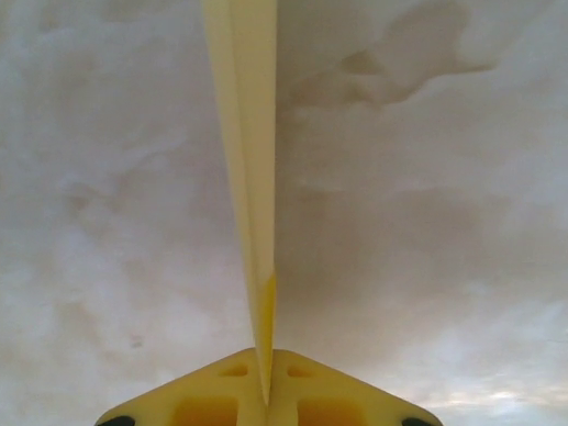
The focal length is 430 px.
How far do you reckon the surface at x=544, y=108 is from the surface at x=446, y=179, in cm?
roughly 3.3 cm

How far away from the viewer does the surface at x=69, y=143 sit, in cm?
Its depth is about 18.8 cm.

camera to the surface at x=369, y=234 distance pls
[cm]
Maybe 14.8 cm.

Work out whether the surface at x=388, y=85 or the surface at x=171, y=422 is the more distant one.
The surface at x=388, y=85, I'd say.

